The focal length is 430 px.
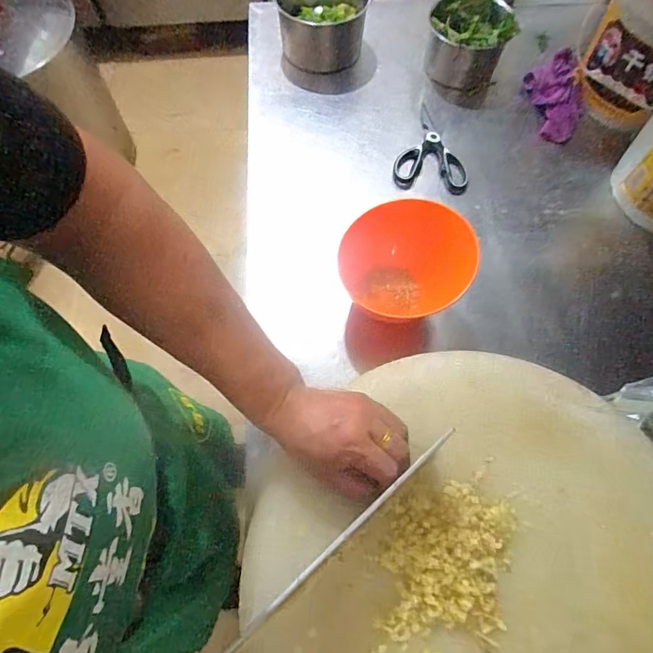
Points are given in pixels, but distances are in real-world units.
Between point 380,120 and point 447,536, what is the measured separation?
732 mm

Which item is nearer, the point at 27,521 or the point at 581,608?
the point at 27,521

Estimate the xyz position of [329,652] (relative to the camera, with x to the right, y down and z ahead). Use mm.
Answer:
(3, 261, 345)

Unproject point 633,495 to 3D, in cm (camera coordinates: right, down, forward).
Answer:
(28.1, 15.5, 39.5)

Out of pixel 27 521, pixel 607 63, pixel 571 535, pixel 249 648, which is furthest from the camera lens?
pixel 607 63

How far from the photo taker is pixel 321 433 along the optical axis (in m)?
0.351

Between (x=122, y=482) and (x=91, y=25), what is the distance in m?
2.219

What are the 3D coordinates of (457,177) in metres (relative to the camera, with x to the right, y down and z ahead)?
(0.217, -0.247, 0.715)

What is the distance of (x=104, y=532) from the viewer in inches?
9.47

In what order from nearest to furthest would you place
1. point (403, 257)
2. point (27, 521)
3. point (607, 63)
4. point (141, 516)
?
1. point (27, 521)
2. point (141, 516)
3. point (403, 257)
4. point (607, 63)

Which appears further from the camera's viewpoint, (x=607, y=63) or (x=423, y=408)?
(x=607, y=63)

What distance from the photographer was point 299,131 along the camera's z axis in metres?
0.803

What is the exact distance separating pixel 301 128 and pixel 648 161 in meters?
0.556

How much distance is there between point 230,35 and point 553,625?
6.931 feet

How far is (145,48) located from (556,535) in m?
2.289

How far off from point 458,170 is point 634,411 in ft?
1.455

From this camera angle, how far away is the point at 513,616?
35.6 cm

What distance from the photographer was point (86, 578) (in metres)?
0.226

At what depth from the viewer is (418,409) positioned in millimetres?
422

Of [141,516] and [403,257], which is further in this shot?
[403,257]

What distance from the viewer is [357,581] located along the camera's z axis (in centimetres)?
36.5

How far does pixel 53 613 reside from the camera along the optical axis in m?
0.206

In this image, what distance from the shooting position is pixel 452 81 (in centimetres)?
78.4
